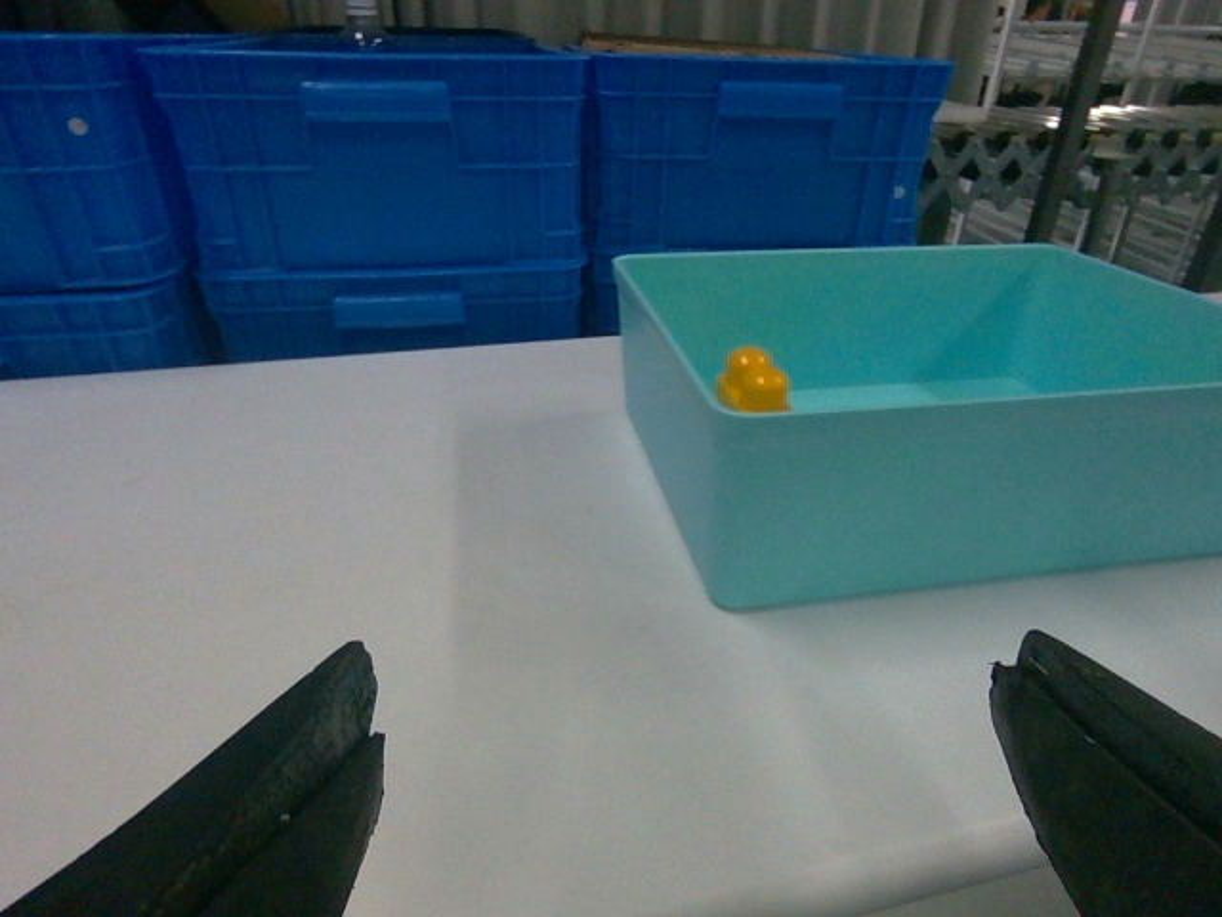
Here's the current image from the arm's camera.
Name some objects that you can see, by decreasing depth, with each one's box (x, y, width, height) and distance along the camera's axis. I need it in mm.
1. blue plastic crate: [586, 52, 365, 198]; 649 mm
2. blue plastic crate: [200, 262, 382, 99]; 623 mm
3. blue plastic crate: [0, 271, 212, 107]; 575 mm
4. blue plastic crate: [143, 34, 443, 239]; 567 mm
5. blue plastic crate: [0, 32, 193, 260]; 523 mm

